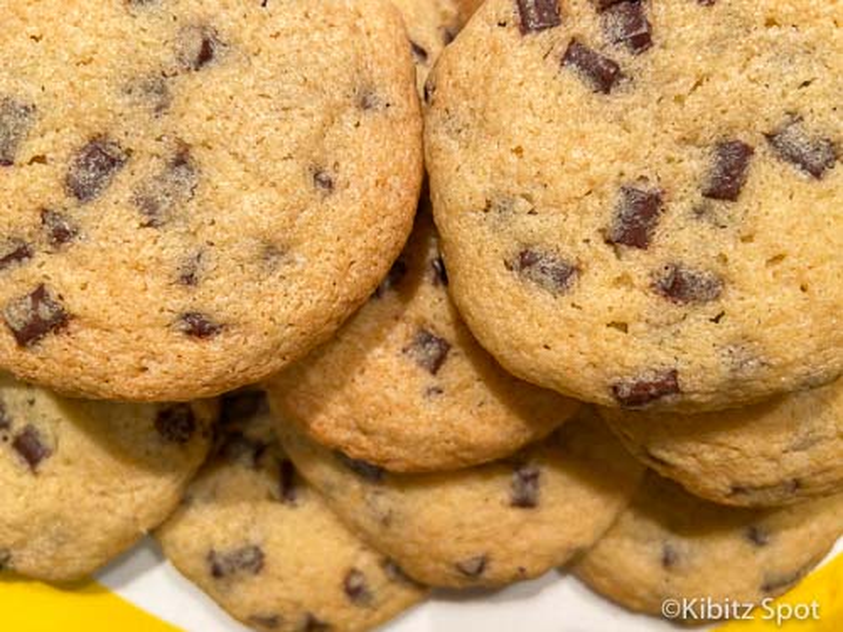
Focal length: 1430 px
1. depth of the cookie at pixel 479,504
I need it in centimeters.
29 centimeters
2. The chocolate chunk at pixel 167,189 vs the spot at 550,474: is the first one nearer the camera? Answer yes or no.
Yes
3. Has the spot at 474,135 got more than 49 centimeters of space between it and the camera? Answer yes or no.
No
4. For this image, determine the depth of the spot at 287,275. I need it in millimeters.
232 millimeters
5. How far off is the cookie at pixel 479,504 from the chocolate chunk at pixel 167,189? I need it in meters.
0.10 meters
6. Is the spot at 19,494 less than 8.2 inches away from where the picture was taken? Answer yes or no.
No
